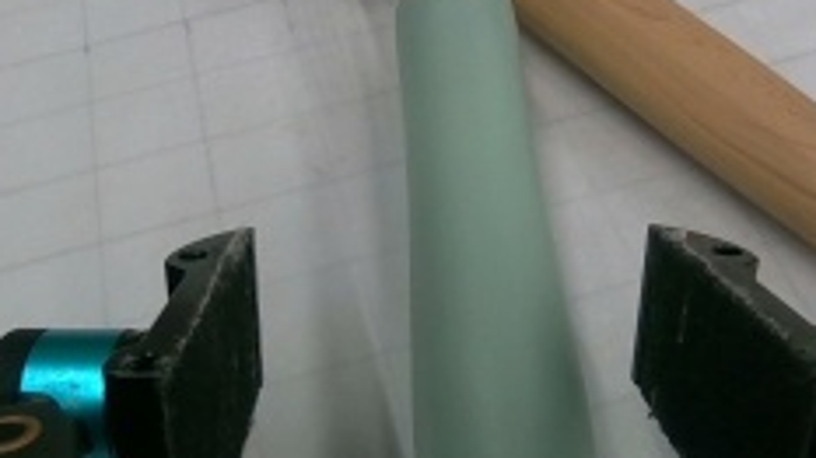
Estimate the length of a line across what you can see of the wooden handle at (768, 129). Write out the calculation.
Physical size ≈ 2.0 cm
Edge pixels: (729, 183), (798, 91)
Size in the image = √((798 - 729)² + (183 - 91)²) = 115 px
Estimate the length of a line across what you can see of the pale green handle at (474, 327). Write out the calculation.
Physical size ≈ 1.8 cm
Edge pixels: (416, 334), (566, 317)
Size in the image = √((566 - 416)² + (334 - 317)²) = 151 px
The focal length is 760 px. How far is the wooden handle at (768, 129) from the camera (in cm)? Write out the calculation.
Distance from the camera = focal length · physical size / size in the image = 760 · 2.0 / 115 = 13.2 cm
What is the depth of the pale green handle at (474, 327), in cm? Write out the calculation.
Distance from the camera = focal length · physical size / size in the image = 760 · 1.8 / 151 = 9.1 cm
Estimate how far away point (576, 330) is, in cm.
13.0
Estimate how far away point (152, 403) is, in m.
0.067
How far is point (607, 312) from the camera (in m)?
0.131
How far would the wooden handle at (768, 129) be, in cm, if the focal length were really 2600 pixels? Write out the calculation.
Distance from the camera = focal length · physical size / size in the image = 2600 · 2.0 / 115 = 45.2 cm
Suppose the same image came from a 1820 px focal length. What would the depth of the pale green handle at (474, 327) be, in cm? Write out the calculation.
Distance from the camera = focal length · physical size / size in the image = 1820 · 1.8 / 151 = 21.7 cm
